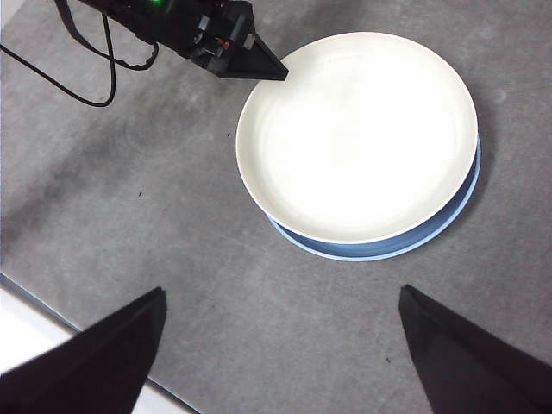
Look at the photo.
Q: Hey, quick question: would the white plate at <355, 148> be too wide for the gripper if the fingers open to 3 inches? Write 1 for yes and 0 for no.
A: 1
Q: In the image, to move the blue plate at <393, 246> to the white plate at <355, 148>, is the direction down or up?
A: Up.
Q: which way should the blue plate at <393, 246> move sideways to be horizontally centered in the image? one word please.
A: Left.
